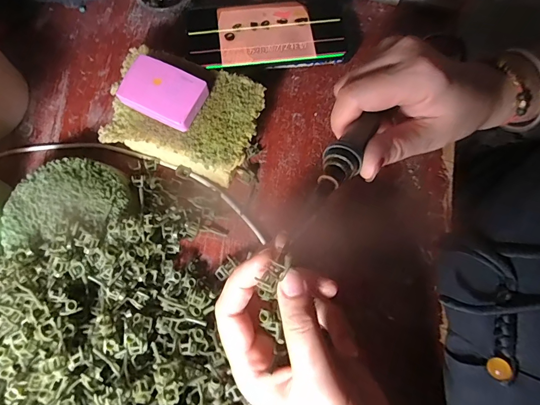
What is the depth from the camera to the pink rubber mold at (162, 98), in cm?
30.6
